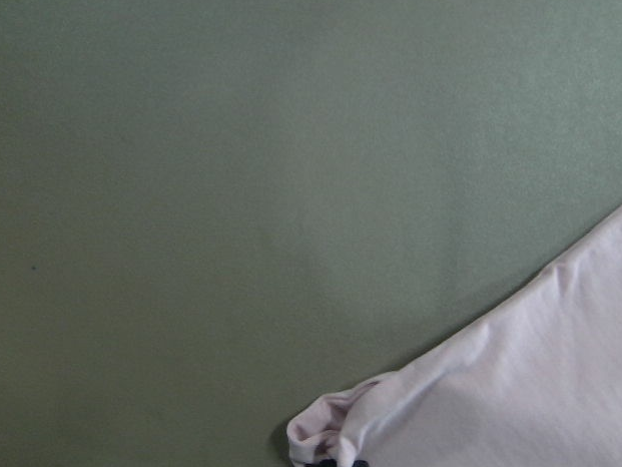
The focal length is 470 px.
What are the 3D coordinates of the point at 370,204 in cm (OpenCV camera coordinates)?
(2.1, -1.0, 16.6)

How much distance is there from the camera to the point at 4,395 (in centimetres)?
15.4

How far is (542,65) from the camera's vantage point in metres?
0.17

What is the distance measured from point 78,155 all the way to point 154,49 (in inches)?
1.85

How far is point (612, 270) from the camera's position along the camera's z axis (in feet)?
0.55

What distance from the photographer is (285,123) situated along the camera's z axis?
0.554 ft

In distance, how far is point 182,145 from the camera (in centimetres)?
16.6

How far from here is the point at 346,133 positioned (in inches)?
6.66

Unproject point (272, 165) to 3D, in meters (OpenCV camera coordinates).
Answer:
(-0.014, -0.024, 0.167)

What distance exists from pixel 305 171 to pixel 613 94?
11.9 centimetres

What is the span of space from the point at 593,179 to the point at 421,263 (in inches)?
2.80

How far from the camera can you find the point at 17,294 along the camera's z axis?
15.8 centimetres

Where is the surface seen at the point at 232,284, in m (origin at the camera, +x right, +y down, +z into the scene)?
(-0.027, 0.018, 0.162)

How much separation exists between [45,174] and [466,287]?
0.15 m

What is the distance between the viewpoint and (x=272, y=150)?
16.8 centimetres

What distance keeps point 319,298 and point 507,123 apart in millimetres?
94

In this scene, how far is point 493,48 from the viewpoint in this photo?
0.571 ft

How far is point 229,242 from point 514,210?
10.2 cm
